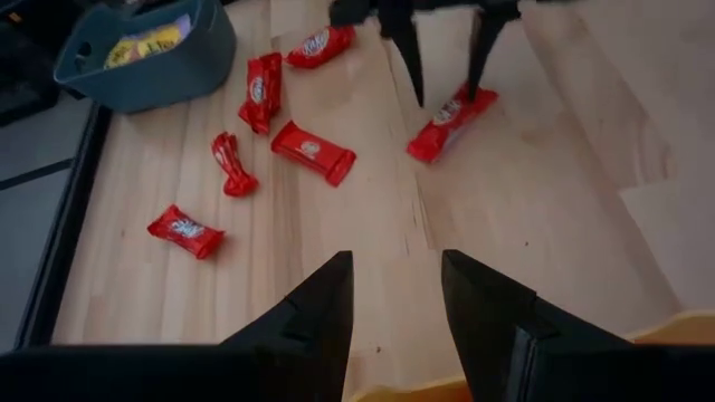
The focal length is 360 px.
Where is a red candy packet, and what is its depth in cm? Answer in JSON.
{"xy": [460, 111], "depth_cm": 31.8}
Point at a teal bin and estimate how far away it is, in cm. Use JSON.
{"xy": [180, 74], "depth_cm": 41.6}
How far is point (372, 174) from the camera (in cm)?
33.0
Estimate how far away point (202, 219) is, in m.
0.367
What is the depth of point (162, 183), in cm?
40.8
